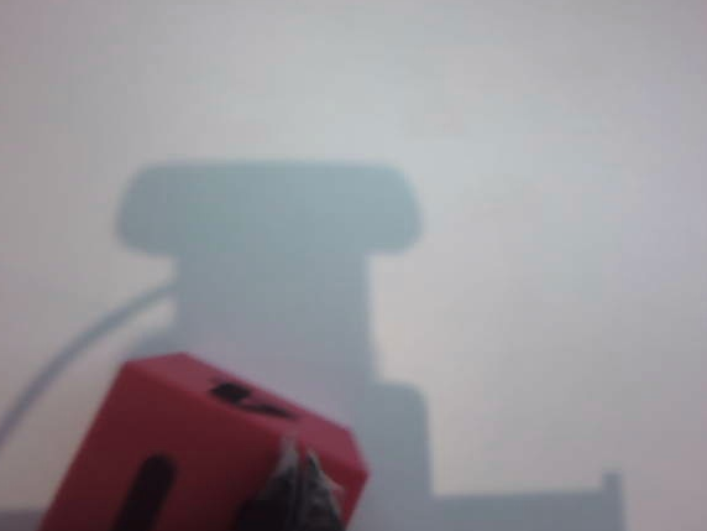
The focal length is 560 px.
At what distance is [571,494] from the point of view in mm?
159

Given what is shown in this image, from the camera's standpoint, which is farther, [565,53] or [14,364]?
[565,53]

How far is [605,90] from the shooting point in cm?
17.4

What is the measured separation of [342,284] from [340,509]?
0.065 meters

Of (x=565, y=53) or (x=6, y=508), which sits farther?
(x=565, y=53)

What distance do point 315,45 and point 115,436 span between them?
121 mm

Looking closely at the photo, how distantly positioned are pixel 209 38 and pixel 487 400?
0.133 metres

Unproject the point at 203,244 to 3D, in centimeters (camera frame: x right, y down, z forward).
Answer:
(-4.3, -0.6, 16.0)

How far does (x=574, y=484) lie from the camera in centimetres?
15.9

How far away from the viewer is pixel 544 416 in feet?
0.528

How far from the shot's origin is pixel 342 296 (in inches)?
6.33

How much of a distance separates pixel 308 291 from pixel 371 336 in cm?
2.2

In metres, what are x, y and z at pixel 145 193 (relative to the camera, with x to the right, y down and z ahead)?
(-0.059, -0.021, 0.160)

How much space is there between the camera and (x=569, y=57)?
17.4 centimetres

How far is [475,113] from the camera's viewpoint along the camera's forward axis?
6.69 inches

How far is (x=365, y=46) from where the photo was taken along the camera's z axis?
0.558ft

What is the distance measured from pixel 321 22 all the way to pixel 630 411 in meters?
0.146

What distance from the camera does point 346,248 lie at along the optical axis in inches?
6.40

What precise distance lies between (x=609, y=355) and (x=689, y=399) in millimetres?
26

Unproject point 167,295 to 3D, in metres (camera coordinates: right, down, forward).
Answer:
(-0.052, 0.008, 0.158)
